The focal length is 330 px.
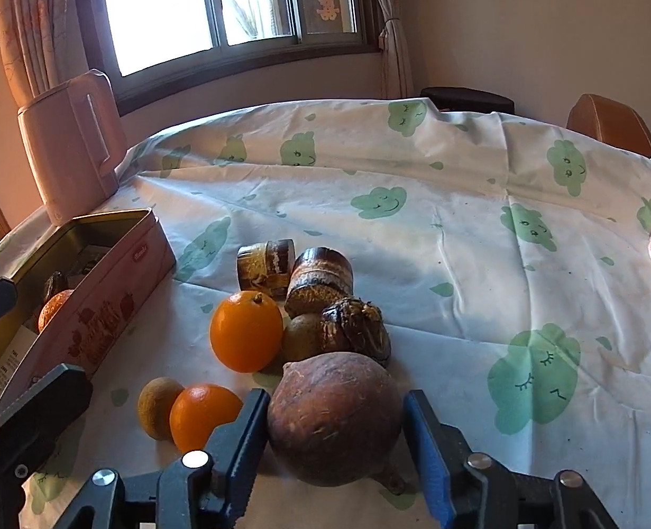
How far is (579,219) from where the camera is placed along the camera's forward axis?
227mm

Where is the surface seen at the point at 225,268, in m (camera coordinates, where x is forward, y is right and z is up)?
(0.217, -0.069, -0.002)

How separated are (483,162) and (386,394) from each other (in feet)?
0.868

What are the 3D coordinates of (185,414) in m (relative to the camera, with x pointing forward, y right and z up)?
(0.107, -0.055, -0.056)

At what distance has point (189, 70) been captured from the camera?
1117 millimetres

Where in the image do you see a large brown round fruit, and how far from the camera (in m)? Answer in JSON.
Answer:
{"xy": [336, 418], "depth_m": 0.082}

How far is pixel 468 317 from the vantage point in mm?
159

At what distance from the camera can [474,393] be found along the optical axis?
0.124 m

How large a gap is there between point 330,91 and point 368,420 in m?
1.946

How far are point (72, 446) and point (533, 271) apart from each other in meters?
0.296

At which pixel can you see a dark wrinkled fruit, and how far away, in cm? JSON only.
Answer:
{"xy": [358, 327], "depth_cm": 12.9}

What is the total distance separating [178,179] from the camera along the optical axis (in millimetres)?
369

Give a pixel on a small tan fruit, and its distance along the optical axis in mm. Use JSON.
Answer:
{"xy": [156, 406], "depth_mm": 117}

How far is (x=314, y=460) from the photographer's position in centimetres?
8.0

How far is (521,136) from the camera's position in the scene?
0.270m

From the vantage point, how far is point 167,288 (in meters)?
0.212

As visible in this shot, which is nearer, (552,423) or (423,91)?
(552,423)

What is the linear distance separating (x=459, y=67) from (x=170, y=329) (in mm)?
2479

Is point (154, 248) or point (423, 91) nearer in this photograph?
point (154, 248)

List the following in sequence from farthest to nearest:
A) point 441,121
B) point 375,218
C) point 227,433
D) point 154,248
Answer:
point 441,121 → point 375,218 → point 154,248 → point 227,433
